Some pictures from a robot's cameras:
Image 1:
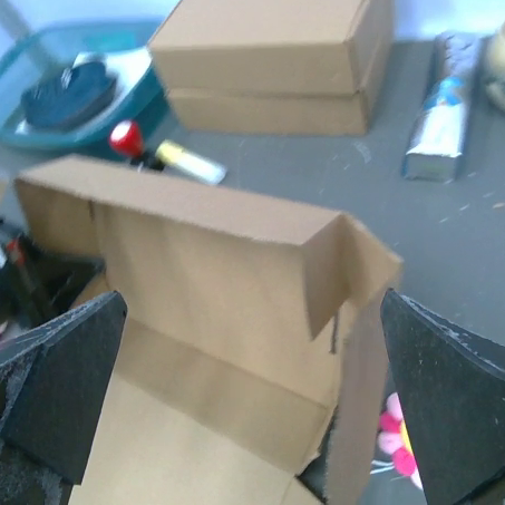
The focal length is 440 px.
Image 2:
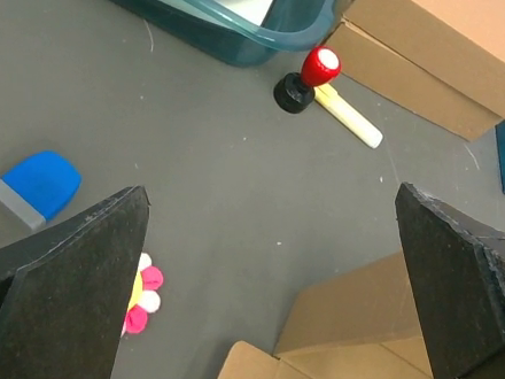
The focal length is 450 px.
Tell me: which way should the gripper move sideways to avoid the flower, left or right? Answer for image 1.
left
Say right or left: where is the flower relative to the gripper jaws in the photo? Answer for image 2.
left
